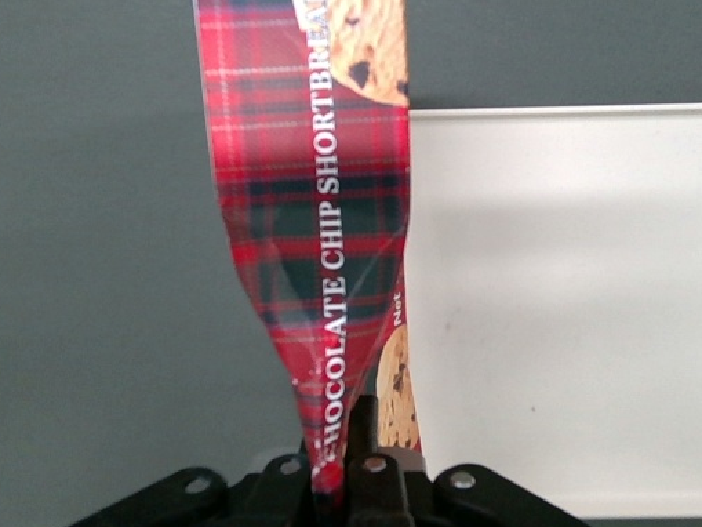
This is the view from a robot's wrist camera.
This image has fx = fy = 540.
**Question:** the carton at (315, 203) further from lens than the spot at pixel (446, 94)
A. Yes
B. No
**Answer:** B.

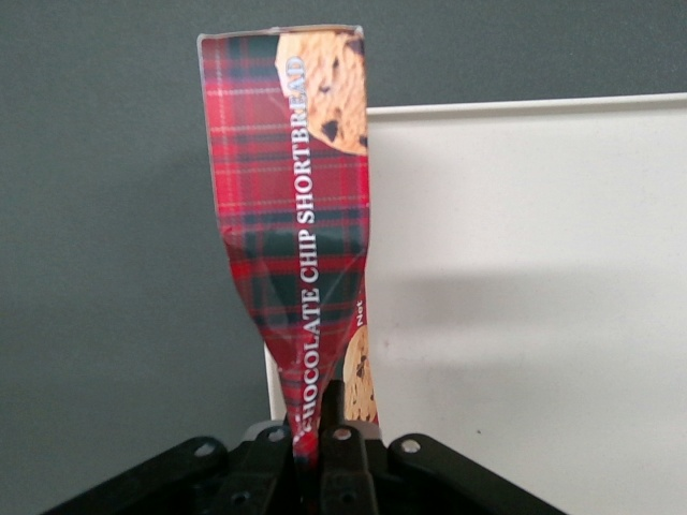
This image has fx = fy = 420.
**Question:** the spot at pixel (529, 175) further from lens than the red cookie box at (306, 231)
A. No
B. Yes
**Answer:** B.

